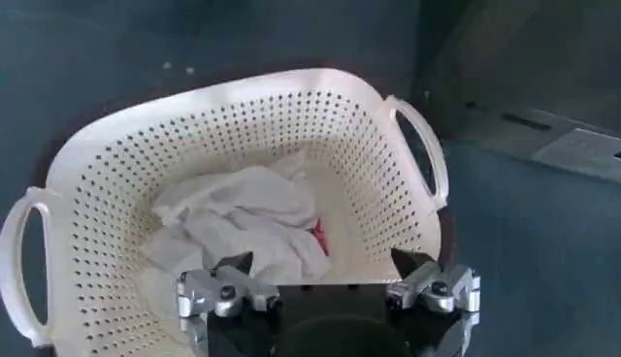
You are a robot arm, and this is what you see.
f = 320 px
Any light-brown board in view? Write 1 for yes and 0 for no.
0

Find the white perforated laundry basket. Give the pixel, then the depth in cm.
<242, 107>, 40.2 centimeters

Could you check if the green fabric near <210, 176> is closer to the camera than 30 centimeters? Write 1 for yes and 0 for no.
This photo doesn't show any green fabric.

